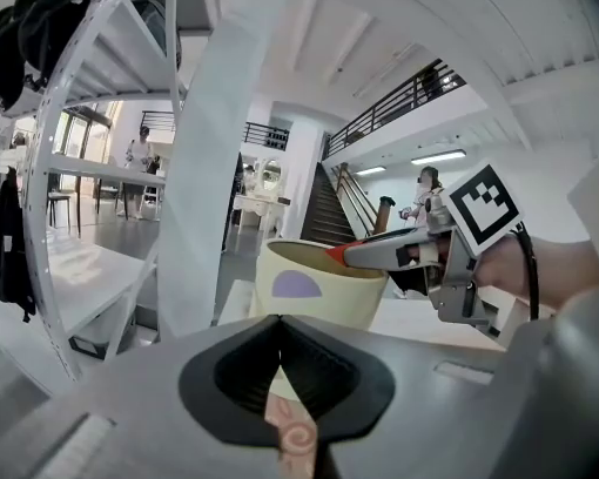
Prompt: For my depth test, please say which of the spot at pixel (266,100) and the spot at pixel (291,223) is the farther object. Answer in JSON.
Response: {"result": "spot at pixel (266,100)"}

Prompt: what depth is the spot at pixel (342,305) at
I need it in m. Answer in JSON.
Response: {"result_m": 0.169}

Prompt: What's the depth of the spot at pixel (138,336) in this frame? I need it in m. Answer in JSON.
Response: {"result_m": 0.665}

Prompt: Work out how far the spot at pixel (243,285) is from the camera's viewpoint. I need it in m. Answer in JSON.
Response: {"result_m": 0.453}

